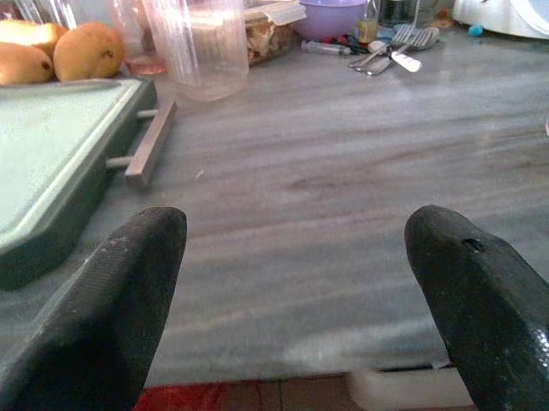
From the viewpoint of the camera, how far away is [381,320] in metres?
0.154

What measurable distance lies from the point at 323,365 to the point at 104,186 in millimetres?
187

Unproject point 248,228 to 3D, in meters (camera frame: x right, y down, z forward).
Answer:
(-0.017, 0.014, 0.205)

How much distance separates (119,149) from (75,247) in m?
0.099

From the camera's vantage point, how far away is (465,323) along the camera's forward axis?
7.2 cm

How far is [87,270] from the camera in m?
0.065

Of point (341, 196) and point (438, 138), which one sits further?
point (438, 138)

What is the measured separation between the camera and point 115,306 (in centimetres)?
6.0

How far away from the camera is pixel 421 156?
0.854 ft

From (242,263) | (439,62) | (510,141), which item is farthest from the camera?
(439,62)

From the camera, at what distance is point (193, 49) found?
34.5 centimetres

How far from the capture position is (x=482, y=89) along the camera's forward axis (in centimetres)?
36.4

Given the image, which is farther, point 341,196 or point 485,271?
point 341,196

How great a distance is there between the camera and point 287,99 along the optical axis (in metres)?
0.366

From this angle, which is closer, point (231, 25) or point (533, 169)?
point (533, 169)

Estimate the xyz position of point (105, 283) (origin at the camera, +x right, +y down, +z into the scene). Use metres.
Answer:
(-0.031, 0.014, 0.062)

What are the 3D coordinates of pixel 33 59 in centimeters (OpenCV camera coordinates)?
(-27.4, -16.3, 39.2)

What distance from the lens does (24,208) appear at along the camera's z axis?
0.196 m

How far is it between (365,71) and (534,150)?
0.727 feet

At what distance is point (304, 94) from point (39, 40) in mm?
349

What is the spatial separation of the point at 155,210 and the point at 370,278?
0.375 ft

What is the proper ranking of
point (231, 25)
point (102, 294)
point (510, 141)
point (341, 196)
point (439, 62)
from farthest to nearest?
point (439, 62)
point (231, 25)
point (510, 141)
point (341, 196)
point (102, 294)

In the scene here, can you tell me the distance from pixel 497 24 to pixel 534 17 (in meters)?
0.073
